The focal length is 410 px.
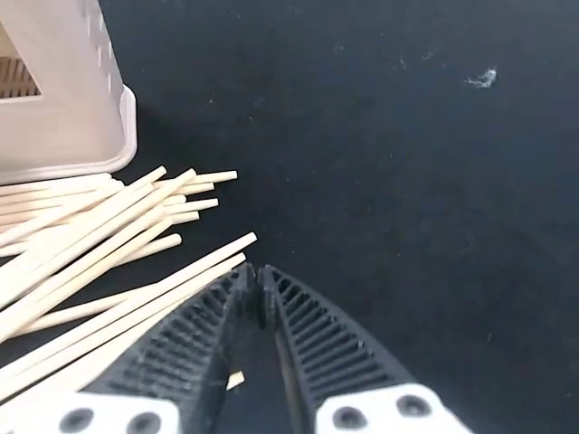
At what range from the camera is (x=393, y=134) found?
25.1 cm

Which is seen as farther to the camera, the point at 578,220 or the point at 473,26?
the point at 473,26

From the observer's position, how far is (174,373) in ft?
0.29

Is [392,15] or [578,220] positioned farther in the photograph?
[392,15]

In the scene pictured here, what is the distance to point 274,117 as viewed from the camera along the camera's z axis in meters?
0.25

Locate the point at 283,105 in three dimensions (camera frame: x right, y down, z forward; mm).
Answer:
(0, -67, 260)

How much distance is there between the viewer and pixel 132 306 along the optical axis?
185mm

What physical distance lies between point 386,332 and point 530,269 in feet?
0.28

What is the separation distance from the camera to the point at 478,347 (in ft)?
0.62

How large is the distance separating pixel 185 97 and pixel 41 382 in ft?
0.57

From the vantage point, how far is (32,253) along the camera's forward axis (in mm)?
194

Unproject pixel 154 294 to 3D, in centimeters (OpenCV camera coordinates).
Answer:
(-6.0, 3.8, 19.0)

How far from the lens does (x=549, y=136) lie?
25.4 cm

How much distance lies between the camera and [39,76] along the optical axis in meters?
0.17

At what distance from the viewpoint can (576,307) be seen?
0.20 metres

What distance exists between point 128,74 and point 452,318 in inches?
9.47

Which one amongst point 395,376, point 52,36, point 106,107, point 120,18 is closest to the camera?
point 395,376

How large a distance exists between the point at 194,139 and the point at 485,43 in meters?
0.22

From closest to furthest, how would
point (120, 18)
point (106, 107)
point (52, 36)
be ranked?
point (52, 36), point (106, 107), point (120, 18)

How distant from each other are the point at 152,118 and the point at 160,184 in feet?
0.17

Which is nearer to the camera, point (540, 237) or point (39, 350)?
point (39, 350)

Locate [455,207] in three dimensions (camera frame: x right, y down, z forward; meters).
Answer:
(0.094, -0.002, 0.227)

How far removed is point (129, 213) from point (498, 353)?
188mm
